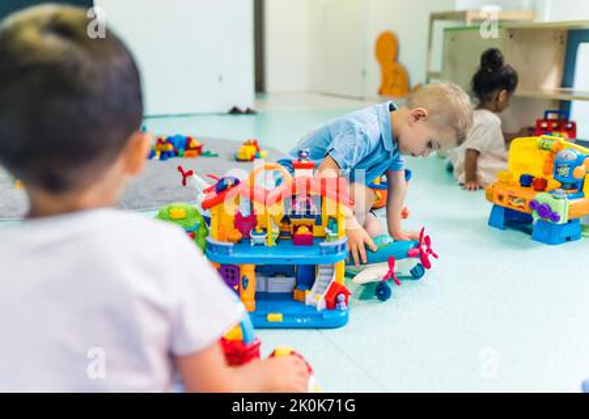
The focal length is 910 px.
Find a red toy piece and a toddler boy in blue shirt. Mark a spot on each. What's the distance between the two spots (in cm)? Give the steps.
Red toy piece: pixel (556, 125), depth ≈ 391.9 cm
Toddler boy in blue shirt: pixel (385, 152), depth ≈ 271.1 cm
Gap across the image ≈ 87.7 cm
Depth gap = 391.9 - 271.1 = 120.8 cm
Distance = sqrt(gap across the image^2 + depth gap^2) = sqrt(87.7^2 + 120.8^2) = 149.3 cm
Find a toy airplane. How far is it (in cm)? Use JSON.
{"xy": [395, 262], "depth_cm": 272.7}
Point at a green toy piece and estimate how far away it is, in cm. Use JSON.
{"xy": [186, 221], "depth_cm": 250.4}
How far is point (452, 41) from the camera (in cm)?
452.0
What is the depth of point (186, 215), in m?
2.514
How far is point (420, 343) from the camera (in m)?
2.297
